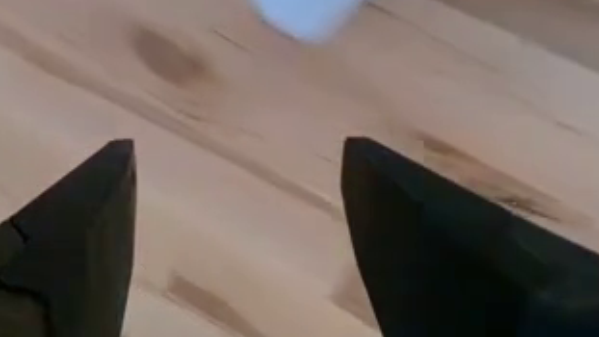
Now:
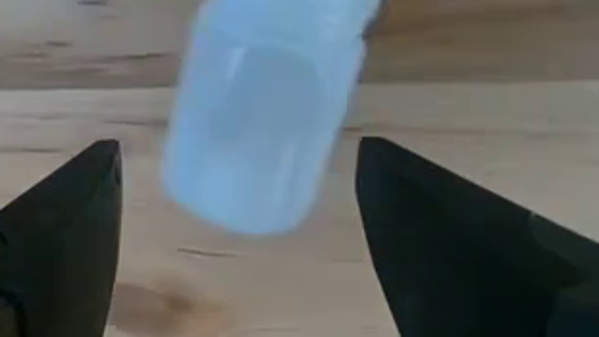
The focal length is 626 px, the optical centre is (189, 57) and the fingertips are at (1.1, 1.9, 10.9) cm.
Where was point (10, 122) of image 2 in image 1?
out of view
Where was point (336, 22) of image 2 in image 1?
out of view
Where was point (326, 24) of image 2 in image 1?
out of view
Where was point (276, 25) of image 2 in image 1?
out of view
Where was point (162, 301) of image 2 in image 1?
[184, 60]
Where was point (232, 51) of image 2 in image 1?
out of view
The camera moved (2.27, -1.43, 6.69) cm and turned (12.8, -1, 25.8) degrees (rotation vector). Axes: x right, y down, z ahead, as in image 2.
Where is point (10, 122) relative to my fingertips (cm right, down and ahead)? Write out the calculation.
In image 1: out of view, so can't triangulate
Depth ≈ 16.8 cm
Right of the camera = (x − centre x) × depth ÷ focal length = (10 − 189) × 16.8 ÷ 626 = -4.8 cm
Down from the camera = (y − centre y) × depth ÷ focal length = (122 − 57) × 16.8 ÷ 626 = 1.7 cm
From the fingertips = (right, down, depth) − fingertips = (-4.8, 1.7, 16.8) − (1.1, 1.9, 10.9) = (-5.9, -0.2, 5.9) cm
If I closed now, would that point be between the fingertips? no
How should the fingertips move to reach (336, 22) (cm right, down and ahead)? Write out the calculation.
In image 1: out of view, so can't triangulate
Depth ≈ 11.4 cm
Right of the camera = (x − centre x) × depth ÷ focal length = (336 − 189) × 11.4 ÷ 626 = 2.7 cm
Down from the camera = (y − centre y) × depth ÷ focal length = (22 − 57) × 11.4 ÷ 626 = -0.6 cm
From the fingertips = (right, down, depth) − fingertips = (2.7, -0.6, 11.4) − (1.1, 1.9, 10.9) = (1.6, -2.5, 0.5) cm
If I closed now, would that point be between the fingertips? no
